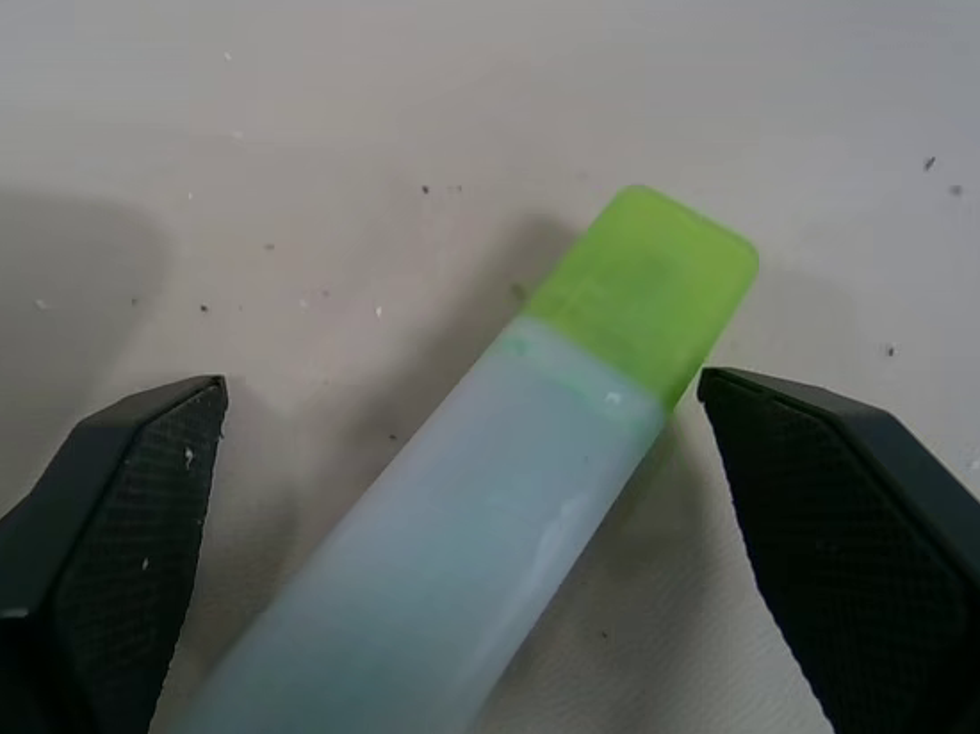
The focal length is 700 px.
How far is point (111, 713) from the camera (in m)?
0.064
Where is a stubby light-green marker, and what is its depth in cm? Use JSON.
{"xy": [359, 677], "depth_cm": 7.1}
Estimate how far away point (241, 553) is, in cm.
9.5
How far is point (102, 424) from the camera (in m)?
0.074
